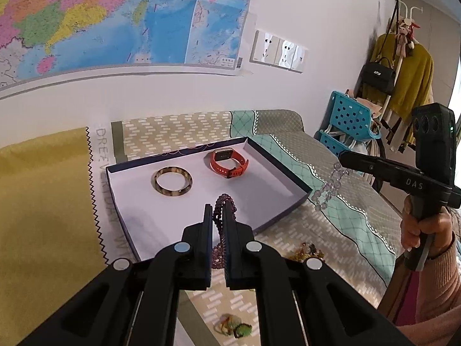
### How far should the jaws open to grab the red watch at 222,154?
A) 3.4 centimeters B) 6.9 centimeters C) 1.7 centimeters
B

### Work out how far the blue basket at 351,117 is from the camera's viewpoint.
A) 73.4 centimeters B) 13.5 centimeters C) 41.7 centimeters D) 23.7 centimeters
A

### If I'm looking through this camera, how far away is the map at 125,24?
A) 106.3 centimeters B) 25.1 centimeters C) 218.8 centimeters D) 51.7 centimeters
B

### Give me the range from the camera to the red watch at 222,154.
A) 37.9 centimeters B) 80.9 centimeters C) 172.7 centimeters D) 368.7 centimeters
A

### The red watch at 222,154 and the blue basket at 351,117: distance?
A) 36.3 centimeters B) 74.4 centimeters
B

